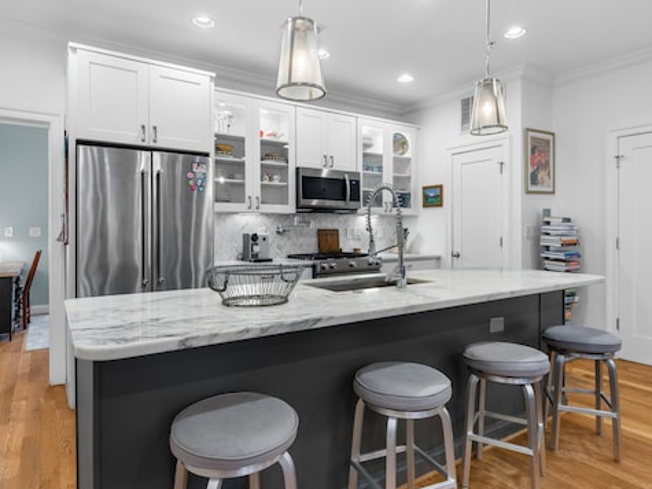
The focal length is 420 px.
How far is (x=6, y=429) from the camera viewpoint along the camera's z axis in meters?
2.66

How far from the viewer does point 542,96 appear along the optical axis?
14.6 feet

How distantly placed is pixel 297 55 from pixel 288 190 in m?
2.70

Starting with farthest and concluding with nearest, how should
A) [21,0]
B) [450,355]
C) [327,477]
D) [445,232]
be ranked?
1. [445,232]
2. [21,0]
3. [450,355]
4. [327,477]

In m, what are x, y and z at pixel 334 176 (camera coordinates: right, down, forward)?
(0.09, -0.74, 4.60)

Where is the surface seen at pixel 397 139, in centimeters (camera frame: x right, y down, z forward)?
(87, -129, 523)

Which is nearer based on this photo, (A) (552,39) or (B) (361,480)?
(B) (361,480)

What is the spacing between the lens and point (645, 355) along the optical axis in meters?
3.96

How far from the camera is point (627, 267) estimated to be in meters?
4.05

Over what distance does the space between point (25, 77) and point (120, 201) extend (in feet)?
4.29

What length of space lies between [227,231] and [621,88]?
13.2 ft

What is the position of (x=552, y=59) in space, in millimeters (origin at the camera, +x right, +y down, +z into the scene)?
(2133, -1741, 4028)

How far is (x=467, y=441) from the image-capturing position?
205cm

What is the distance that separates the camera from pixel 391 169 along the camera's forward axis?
5.19 meters

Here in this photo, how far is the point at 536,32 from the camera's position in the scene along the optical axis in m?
3.46

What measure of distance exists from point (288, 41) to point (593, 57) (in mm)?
3556

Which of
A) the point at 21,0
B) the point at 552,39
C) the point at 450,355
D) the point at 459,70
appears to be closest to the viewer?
the point at 450,355

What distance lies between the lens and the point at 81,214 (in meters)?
2.88

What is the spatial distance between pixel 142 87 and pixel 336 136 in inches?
82.8

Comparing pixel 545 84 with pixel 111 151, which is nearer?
pixel 111 151

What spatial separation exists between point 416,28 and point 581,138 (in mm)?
2216

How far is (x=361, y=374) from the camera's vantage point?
1.71 meters
